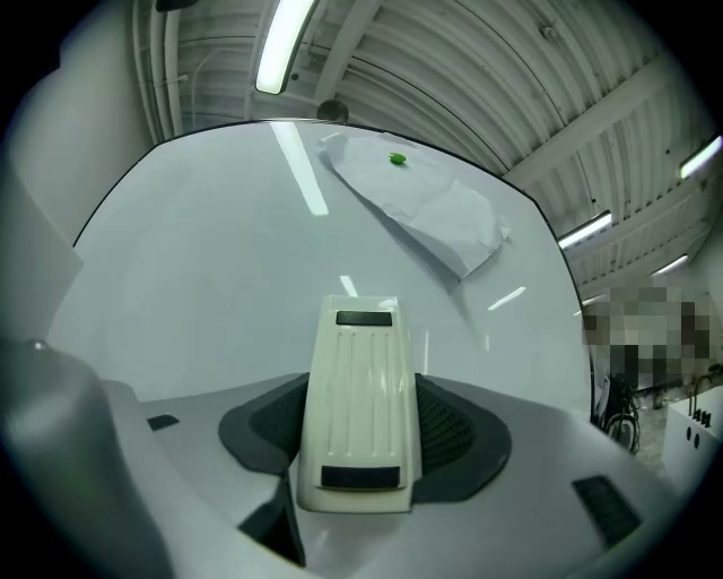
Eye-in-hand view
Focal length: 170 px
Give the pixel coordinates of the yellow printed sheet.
No yellow printed sheet in this image
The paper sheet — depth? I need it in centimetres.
19.1 cm
